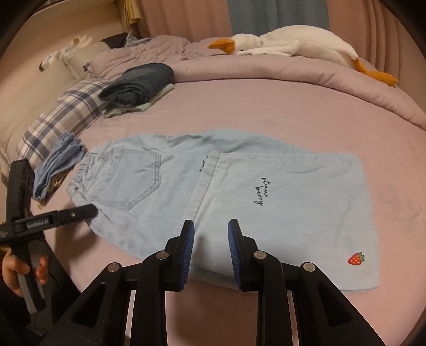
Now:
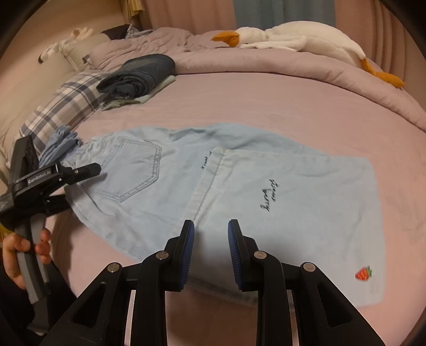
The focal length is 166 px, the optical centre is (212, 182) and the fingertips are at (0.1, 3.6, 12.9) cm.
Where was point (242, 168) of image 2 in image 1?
[236, 169]
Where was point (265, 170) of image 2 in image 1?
[258, 169]
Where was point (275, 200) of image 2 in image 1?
[267, 196]
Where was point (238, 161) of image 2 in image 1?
[232, 162]
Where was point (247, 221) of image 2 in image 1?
[242, 215]
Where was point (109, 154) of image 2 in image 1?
[112, 166]
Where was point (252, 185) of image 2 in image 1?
[246, 183]
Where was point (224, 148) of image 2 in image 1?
[219, 152]
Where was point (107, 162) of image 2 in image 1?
[112, 174]
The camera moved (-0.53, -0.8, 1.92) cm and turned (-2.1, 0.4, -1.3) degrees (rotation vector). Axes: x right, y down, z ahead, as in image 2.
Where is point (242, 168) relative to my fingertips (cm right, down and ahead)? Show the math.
Match in image 1: (236, 169)
Lens distortion: small
With the camera's turn undone = (236, 169) rotated by (2.1, -0.4, 1.3) degrees = (235, 163)
Parallax in x = 235 - 242 = -7 px, too small to triangulate
Depth ≈ 18.3 cm
Right of the camera = (x - centre x) × depth / focal length = (242 - 212) × 18.3 / 166 = 3.3 cm
Down from the camera = (y - centre y) × depth / focal length = (168 - 182) × 18.3 / 166 = -1.5 cm
Offset = (right, down, depth) - fingertips = (3.3, -1.5, 18.3) - (0.1, 3.6, 12.9) = (3.2, -5.1, 5.4) cm
Between the fingers? no
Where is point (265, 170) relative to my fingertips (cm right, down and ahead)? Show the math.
Match in image 1: (258, 169)
Lens distortion: small
With the camera's turn undone = (258, 169) rotated by (2.1, -0.4, 1.3) degrees = (257, 164)
Parallax in x = 257 - 265 = -8 px, too small to triangulate
Depth ≈ 17.5 cm
Right of the camera ≈ 5.9 cm
Down from the camera ≈ -1.3 cm
Offset = (right, down, depth) - fingertips = (5.9, -1.3, 17.5) - (0.1, 3.6, 12.9) = (5.8, -4.9, 4.6) cm
Between the fingers? no
